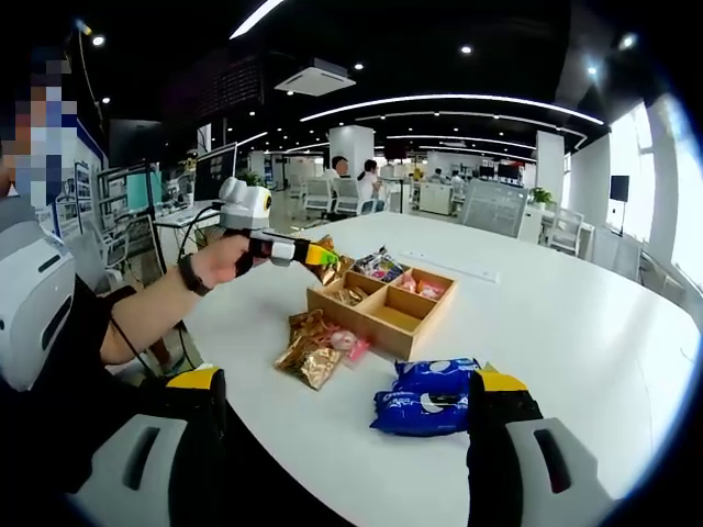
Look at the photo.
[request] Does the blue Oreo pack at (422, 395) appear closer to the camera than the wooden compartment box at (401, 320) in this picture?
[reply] Yes
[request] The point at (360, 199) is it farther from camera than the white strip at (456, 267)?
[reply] Yes
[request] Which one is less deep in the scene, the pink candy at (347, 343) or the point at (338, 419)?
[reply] The point at (338, 419), by the look of it.
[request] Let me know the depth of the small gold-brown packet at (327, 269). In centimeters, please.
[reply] Somewhere near 34.6 centimeters.
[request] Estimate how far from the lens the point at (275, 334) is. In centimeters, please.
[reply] About 35.0 centimeters from the camera.
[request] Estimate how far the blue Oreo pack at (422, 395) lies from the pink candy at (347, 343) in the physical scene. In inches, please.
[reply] Just about 5.3 inches.
